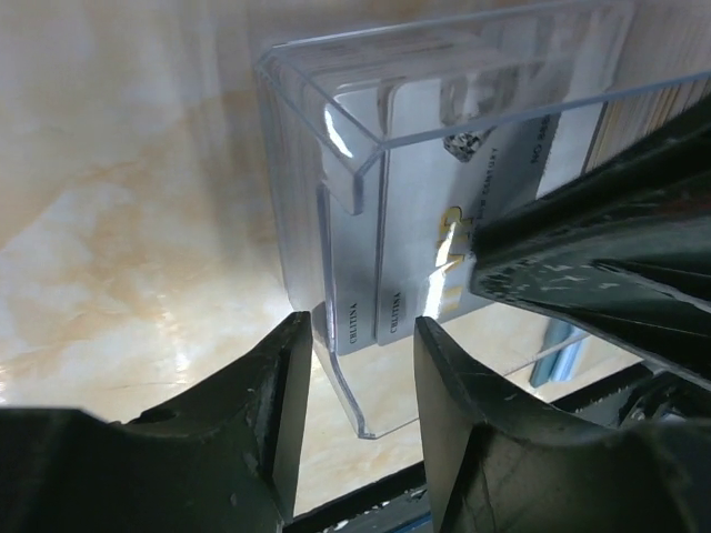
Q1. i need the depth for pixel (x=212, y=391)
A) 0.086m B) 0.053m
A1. A) 0.086m

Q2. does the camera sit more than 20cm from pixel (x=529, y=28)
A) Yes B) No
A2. B) No

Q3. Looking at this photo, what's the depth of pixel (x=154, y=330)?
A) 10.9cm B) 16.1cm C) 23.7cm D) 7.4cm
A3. B) 16.1cm

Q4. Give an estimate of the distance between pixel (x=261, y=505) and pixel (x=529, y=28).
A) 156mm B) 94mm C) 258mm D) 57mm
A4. A) 156mm

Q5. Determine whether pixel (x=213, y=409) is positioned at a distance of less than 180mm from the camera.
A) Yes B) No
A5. A) Yes

